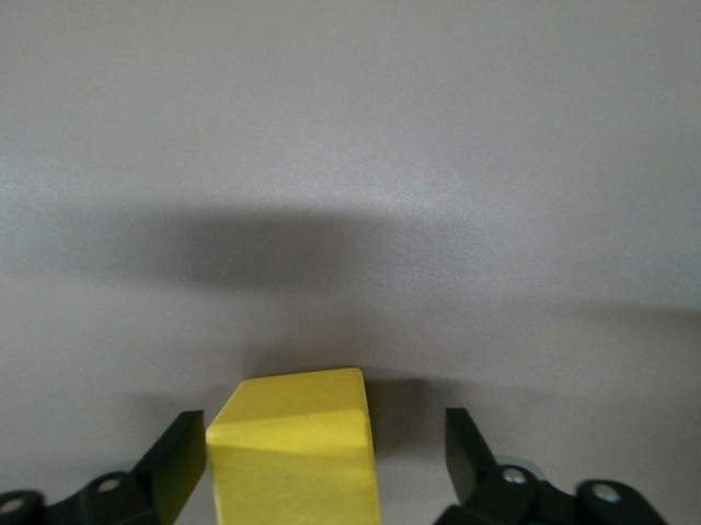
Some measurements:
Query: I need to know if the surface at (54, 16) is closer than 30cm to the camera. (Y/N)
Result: Y.
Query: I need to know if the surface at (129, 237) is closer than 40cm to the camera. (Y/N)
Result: Y.
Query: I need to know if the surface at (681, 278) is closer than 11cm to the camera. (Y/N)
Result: N.
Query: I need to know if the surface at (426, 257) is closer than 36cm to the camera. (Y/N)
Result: Y.
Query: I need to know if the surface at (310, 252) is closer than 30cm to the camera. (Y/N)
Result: Y.
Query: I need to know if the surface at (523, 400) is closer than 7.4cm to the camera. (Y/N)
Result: N.
